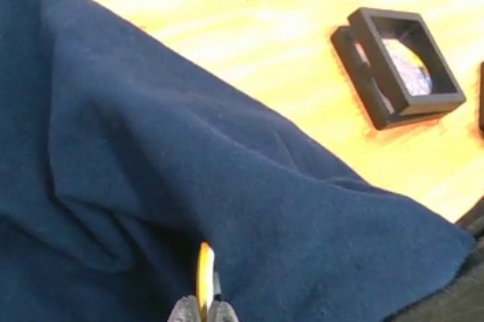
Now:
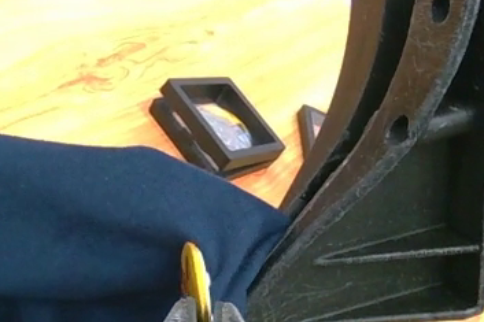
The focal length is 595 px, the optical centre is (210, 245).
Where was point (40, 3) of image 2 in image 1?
out of view
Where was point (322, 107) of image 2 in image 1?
out of view
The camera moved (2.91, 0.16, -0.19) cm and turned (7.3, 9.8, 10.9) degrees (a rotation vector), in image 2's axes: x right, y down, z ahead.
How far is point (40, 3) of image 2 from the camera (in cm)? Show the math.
Same point in image 1: out of view, so can't triangulate
Depth by eye ≈ 39.6 cm
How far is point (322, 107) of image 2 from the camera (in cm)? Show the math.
Same point in image 1: out of view, so can't triangulate
Depth by eye ≈ 50.9 cm
